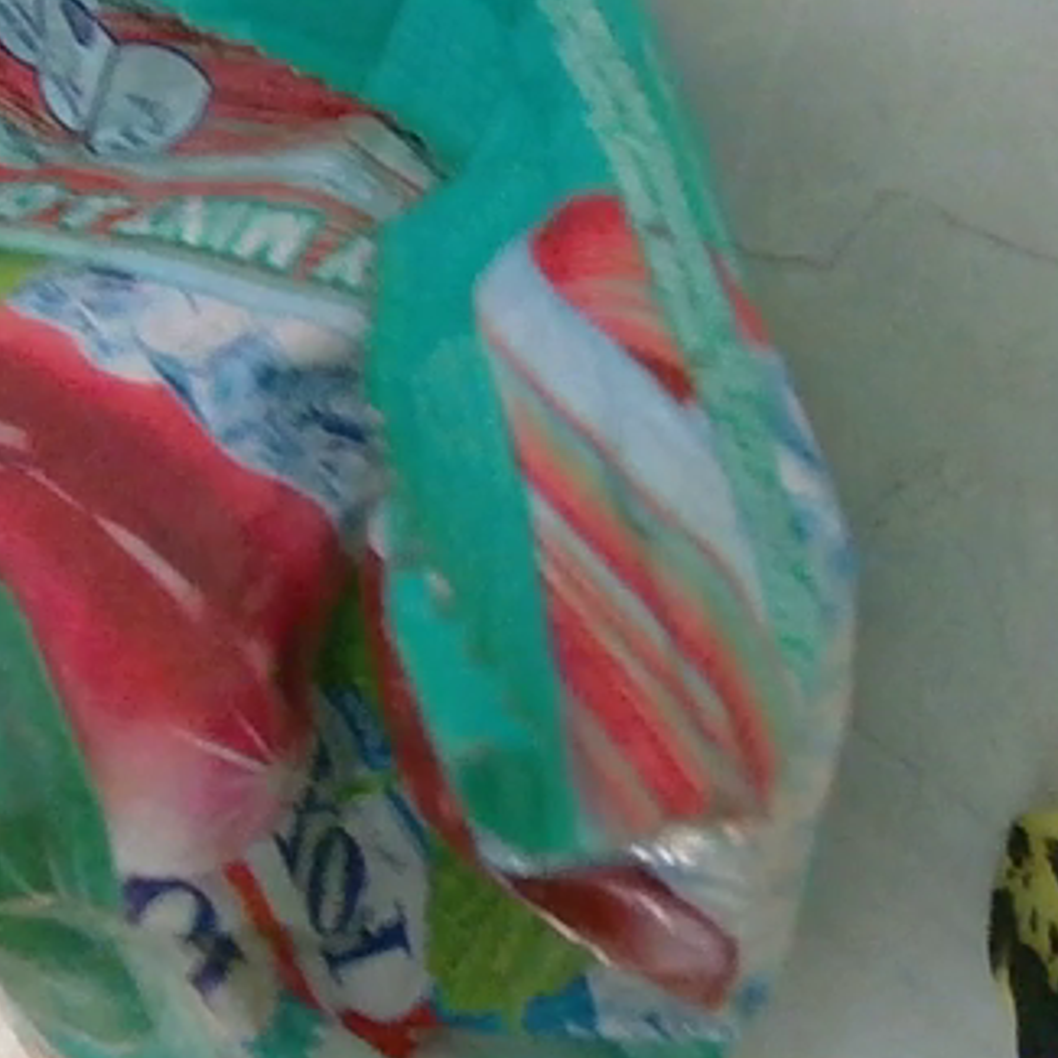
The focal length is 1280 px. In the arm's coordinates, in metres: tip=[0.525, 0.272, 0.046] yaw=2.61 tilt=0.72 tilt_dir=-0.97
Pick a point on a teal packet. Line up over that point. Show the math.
Teal packet: pixel (288, 558)
Spot straight below the gripper: (454, 883)
Error right in the picture ≈ -0.002 m
Error up in the picture ≈ 0.028 m
Picture right, in the arm's axes = (cos(yaw), sin(yaw)) = (cos(2.61), sin(2.61)) = (-0.862, 0.507)
Picture up, in the arm's axes = (-sin(yaw), cos(yaw)) = (-0.507, -0.862)
Move = error right · picture right + error up · picture up = -0.002 · (-0.862, 0.507) + 0.028 · (-0.507, -0.862) = (-0.012, -0.025) m
Target = tip + move = (0.525, 0.272) + (-0.012, -0.025) = (0.513, 0.247) m
Distance to move = √((-0.012)² + (-0.025)²) = 0.028 m
Already lined up (within 0.02 m)? 0.028 ≥ 0.02, so no
